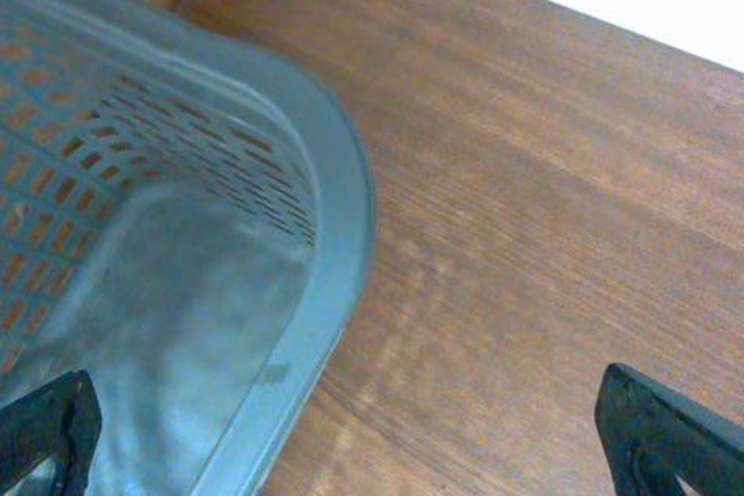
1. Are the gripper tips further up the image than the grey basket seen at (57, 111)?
No.
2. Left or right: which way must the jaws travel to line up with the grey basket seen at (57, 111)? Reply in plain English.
Hmm, left.
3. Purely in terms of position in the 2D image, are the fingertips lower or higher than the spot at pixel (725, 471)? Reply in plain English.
In the 2D image, the fingertips appear higher than the spot at pixel (725, 471).
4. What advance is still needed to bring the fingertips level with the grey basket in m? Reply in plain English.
Something like 0.284 m.
